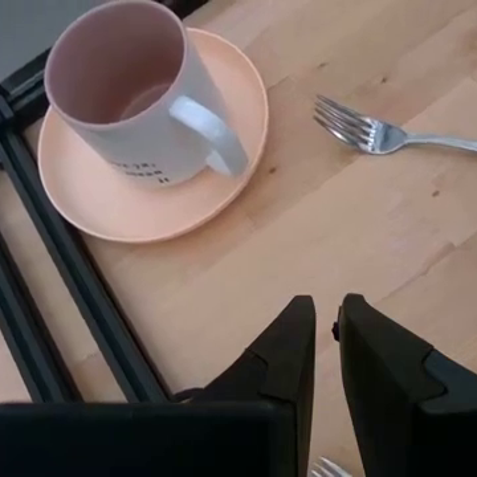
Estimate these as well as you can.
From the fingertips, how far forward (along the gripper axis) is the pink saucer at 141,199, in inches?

About 8.7 in.

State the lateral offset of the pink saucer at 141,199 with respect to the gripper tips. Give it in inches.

Left by 4.6 in.

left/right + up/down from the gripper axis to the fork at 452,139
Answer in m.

Right by 0.111 m / up by 0.021 m.

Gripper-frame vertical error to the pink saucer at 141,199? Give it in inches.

Down by 1.0 in.

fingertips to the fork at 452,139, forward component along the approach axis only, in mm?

About 215 mm.

